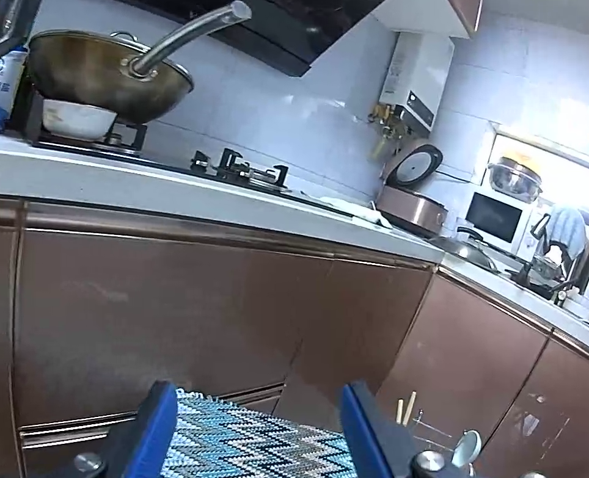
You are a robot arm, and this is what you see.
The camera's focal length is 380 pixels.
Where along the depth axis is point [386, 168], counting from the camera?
Depth: 177.7 centimetres.
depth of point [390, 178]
168.5 centimetres from the camera.
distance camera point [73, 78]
I'd say 47.5 centimetres.
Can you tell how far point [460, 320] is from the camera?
The depth is 111.8 centimetres.
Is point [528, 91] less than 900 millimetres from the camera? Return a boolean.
False
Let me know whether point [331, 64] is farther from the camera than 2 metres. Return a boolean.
False
